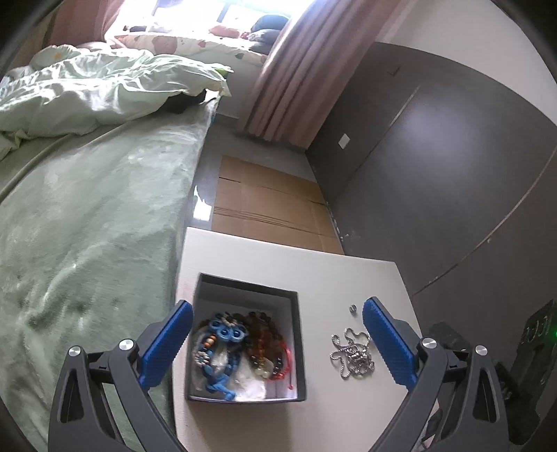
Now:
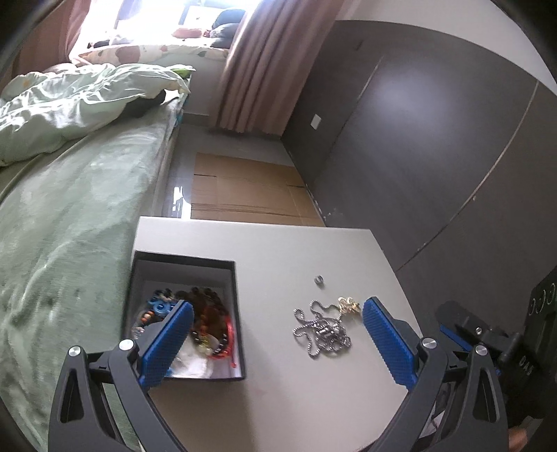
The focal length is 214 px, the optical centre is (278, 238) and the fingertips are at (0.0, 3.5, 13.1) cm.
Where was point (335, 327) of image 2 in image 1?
[364, 352]
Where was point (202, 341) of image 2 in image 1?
[259, 365]
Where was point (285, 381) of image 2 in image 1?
[321, 400]
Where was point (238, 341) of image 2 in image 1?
[297, 366]
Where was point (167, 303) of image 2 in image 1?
[230, 328]
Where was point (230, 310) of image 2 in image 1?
[287, 336]
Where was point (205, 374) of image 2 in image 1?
[264, 396]
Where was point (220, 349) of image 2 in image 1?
[275, 372]
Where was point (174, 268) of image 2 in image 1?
[236, 293]
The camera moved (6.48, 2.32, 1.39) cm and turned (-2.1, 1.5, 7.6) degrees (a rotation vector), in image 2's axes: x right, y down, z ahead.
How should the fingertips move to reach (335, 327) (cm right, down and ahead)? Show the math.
In image 1: (364, 352)
Lens distortion: too large to triangulate
Depth by eye ≈ 26.8 cm
Right of the camera ≈ 7.8 cm
Down from the camera ≈ 12.2 cm
From the fingertips = (right, down, depth) − fingertips = (7.8, 12.2, 26.8) − (0.0, 3.5, 13.1) = (7.8, 8.7, 13.7) cm
Would closing now pinch that exact spot? no
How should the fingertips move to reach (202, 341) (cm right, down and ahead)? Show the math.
In image 1: (259, 365)
Lens distortion: too large to triangulate
Depth by eye ≈ 17.4 cm
Right of the camera ≈ -7.2 cm
Down from the camera ≈ 9.7 cm
From the fingertips = (right, down, depth) − fingertips = (-7.2, 9.7, 17.4) − (0.0, 3.5, 13.1) = (-7.2, 6.2, 4.3) cm
Would closing now pinch that exact spot? no
